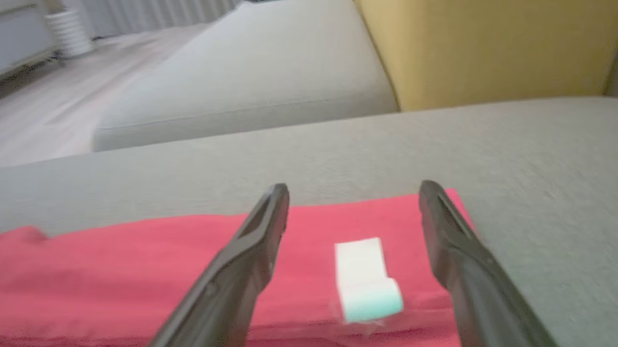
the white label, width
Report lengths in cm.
2.6 cm

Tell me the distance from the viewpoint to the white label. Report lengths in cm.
16.5 cm

